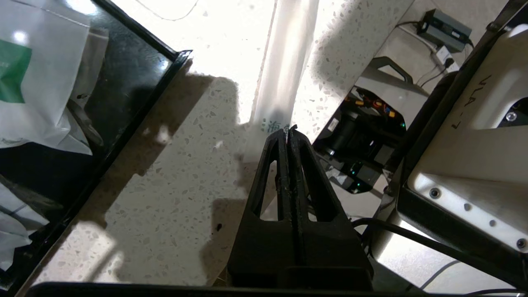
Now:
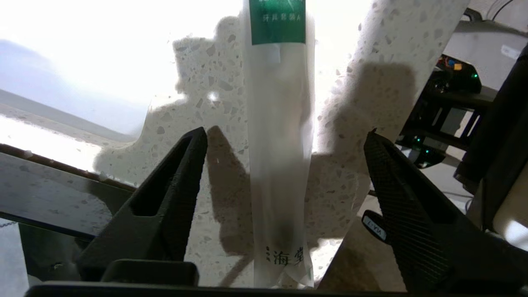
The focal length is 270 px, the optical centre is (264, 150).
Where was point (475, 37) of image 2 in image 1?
[406, 94]
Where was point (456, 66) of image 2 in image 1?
[391, 113]
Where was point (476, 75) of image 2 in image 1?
[404, 124]
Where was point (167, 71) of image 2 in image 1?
out of view
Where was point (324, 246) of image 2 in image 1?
hidden
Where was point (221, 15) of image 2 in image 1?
out of view
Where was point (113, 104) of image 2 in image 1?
out of view
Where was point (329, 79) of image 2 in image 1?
[327, 15]
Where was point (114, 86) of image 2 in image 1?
out of view
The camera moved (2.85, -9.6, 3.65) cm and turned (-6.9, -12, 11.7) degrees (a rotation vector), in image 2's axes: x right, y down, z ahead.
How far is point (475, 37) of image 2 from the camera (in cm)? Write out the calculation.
Match in image 1: (406, 94)
Lens distortion: small
Corrected for the turn = (406, 94) rotated by (6.9, 12, -11.7) degrees = (475, 8)
Shift in y = 8 - 37 = -29 px
Pixels from centre = 8 - 150 = -142 px
Depth = (focal length * move down - pixels from centre * move ahead) / shift = (270 * (-9.6) - (-142) * 3.65) / (-29) = (-2592 - (-518.3)) / (-29) = -2073.7 / (-29) = 71.5 cm
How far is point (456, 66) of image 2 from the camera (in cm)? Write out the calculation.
Match in image 1: (391, 113)
Lens distortion: small
Corrected for the turn = (391, 113) rotated by (6.9, 12, -11.7) degrees = (458, 36)
Shift in y = 36 - 66 = -30 px
Pixels from centre = 36 - 150 = -114 px
Depth = (focal length * move down - pixels from centre * move ahead) / shift = (270 * (-9.6) - (-114) * 3.65) / (-30) = (-2592 - (-416.1)) / (-30) = -2175.9 / (-30) = 72.5 cm
